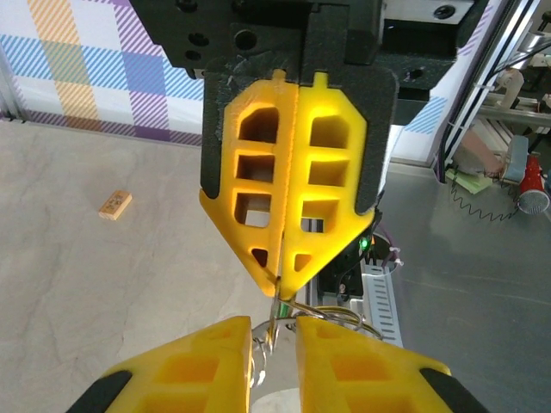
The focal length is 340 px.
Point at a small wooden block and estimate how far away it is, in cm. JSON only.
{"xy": [114, 206], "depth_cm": 58.6}
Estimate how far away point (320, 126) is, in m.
0.094
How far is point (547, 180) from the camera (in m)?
0.796
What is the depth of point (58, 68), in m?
0.755
